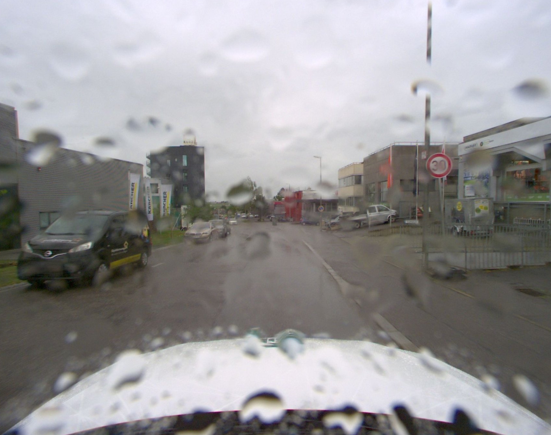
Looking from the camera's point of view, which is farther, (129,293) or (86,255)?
(86,255)

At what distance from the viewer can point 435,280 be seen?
290 inches

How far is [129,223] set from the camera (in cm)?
932

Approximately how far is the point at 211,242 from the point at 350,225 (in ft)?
51.2

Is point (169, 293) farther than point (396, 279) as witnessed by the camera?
No

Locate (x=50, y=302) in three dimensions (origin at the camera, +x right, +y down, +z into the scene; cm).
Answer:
(-481, 181, 661)

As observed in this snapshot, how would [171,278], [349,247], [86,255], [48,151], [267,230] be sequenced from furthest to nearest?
1. [267,230]
2. [48,151]
3. [349,247]
4. [171,278]
5. [86,255]

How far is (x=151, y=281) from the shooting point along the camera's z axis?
7762mm

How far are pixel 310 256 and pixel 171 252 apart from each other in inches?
265

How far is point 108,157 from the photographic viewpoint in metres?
30.5

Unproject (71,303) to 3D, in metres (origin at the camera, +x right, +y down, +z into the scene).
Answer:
(-3.72, 1.56, 5.64)

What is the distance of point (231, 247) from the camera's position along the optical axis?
17.5m

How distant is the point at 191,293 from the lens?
641 cm

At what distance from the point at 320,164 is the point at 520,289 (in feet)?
89.5

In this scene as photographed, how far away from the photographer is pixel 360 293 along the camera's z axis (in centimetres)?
624

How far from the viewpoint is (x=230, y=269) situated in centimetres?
951

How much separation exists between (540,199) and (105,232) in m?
20.5

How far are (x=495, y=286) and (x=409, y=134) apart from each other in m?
3.87

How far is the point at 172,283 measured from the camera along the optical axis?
24.4 feet

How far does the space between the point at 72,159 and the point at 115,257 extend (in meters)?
22.8

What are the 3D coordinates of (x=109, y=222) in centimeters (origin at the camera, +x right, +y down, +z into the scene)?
(-462, 15, 865)

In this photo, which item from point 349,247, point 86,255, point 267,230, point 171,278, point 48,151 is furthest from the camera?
point 267,230

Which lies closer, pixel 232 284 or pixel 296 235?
pixel 232 284
